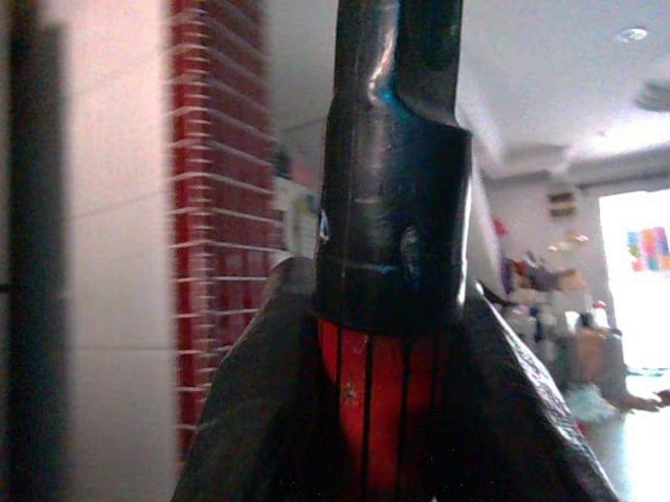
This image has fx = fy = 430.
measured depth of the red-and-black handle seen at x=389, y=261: 5.6 centimeters
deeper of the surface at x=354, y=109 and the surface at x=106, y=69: The surface at x=106, y=69
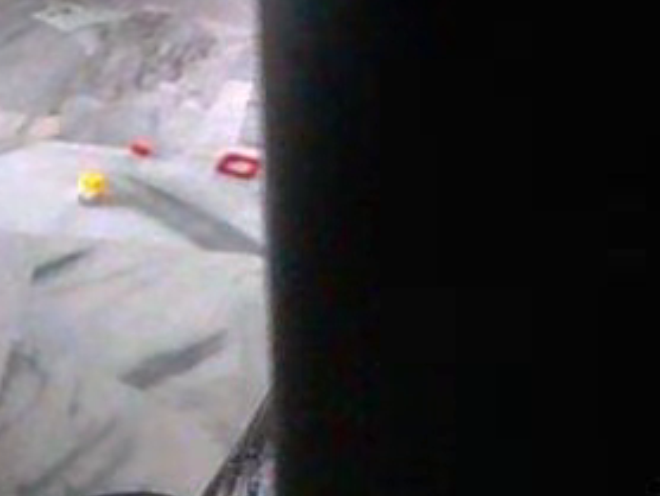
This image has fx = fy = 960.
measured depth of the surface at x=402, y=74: 5.6 centimeters
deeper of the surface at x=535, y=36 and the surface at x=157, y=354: The surface at x=157, y=354
